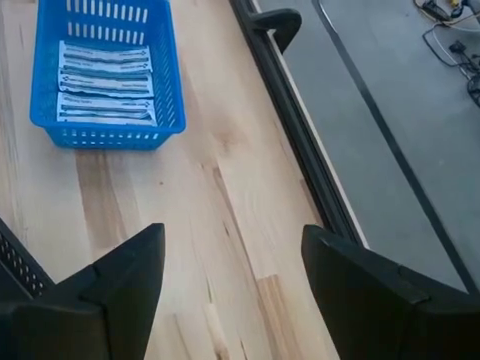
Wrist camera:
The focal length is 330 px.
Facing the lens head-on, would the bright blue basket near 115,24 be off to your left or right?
right
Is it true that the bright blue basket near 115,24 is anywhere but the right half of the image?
yes
